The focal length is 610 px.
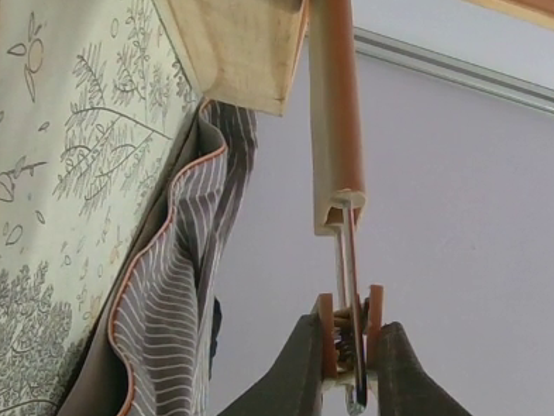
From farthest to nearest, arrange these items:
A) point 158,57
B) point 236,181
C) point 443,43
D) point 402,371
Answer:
point 443,43 → point 236,181 → point 158,57 → point 402,371

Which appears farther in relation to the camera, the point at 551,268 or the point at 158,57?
the point at 551,268

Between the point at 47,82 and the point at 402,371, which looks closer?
the point at 402,371

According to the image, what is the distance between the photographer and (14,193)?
0.155 m

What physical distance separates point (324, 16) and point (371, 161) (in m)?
0.752

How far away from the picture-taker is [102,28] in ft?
0.613

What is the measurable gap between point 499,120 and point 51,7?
2.889ft

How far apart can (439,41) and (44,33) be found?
81.8cm

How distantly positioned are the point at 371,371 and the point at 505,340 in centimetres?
84.6

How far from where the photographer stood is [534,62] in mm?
852

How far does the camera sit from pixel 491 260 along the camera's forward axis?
2.952 feet

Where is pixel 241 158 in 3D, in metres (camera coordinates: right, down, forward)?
(-0.021, -0.032, 0.405)

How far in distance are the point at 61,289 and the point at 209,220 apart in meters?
0.169

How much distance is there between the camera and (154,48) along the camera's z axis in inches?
10.06

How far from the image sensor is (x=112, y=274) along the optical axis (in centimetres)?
27.8

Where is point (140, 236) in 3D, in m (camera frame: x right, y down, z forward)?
(-0.067, 0.015, 0.317)

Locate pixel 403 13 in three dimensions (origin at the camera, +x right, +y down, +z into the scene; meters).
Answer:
(0.175, -0.265, 0.829)

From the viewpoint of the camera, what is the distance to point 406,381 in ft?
0.316

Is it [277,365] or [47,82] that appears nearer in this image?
[277,365]

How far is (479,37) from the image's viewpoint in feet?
2.728

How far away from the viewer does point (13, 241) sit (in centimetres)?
16.1

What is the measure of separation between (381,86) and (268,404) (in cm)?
87.6

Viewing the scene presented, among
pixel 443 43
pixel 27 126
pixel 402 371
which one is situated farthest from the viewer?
pixel 443 43
